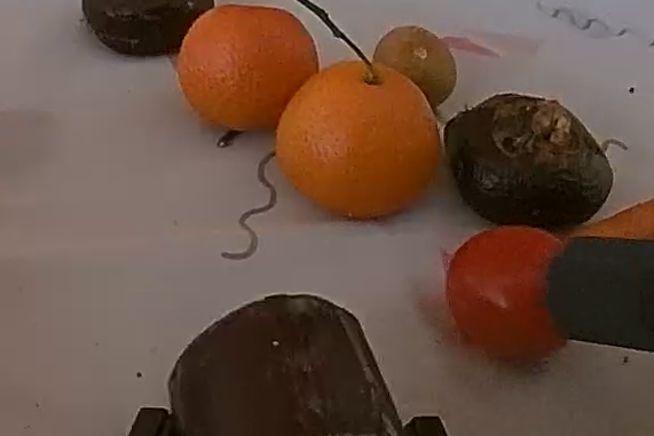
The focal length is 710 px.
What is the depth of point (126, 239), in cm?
16.1
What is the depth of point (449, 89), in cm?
21.3
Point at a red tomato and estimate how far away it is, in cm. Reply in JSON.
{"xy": [498, 268], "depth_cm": 14.0}
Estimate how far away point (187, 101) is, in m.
0.189
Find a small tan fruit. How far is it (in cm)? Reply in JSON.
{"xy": [416, 50], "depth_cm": 20.7}
